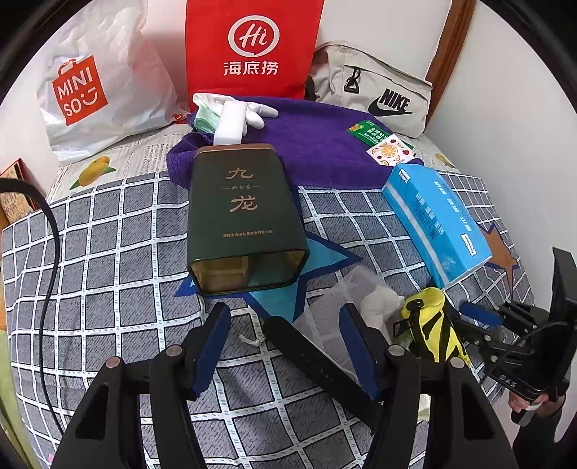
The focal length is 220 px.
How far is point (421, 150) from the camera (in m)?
0.410
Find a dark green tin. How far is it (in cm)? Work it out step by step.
Location: (245, 217)
Opposite edges: (187, 223), (298, 212)
Size in pixels = sqrt((298 - 187)**2 + (223 - 212)**2) = 112 px
Real size ~ 7.6 cm
Depth = focal length * real size / size in pixels = 220 * 7.6 / 112 = 14.9 cm
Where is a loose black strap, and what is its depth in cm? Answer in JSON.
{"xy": [317, 361], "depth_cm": 14.7}
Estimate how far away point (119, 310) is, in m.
0.148
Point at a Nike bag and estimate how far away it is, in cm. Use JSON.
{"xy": [379, 97], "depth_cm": 35.5}
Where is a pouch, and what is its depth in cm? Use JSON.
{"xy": [433, 325], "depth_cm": 15.6}
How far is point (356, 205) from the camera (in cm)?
25.7
